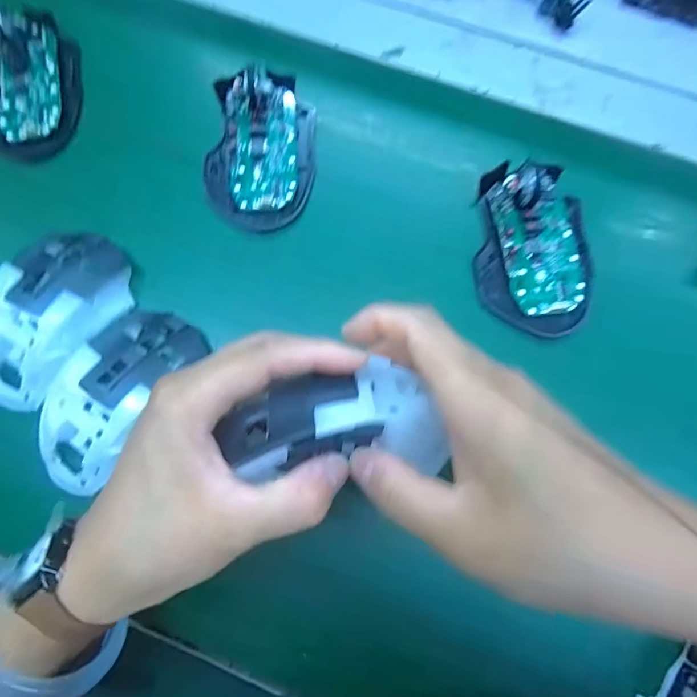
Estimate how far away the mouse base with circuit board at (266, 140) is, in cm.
30.1
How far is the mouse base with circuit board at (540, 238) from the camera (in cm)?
28.5
